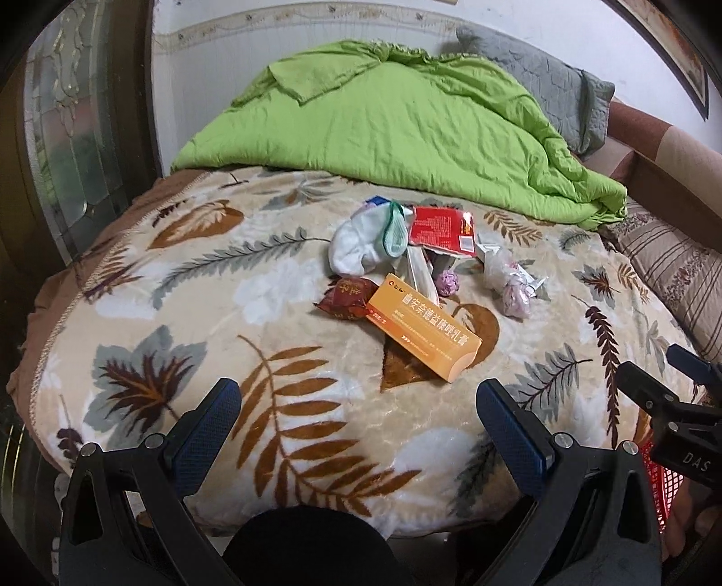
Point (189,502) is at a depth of 0.135 m.
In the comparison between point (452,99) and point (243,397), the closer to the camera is point (243,397).
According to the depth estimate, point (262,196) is 0.454 m from the camera.
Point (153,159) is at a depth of 0.753 m.
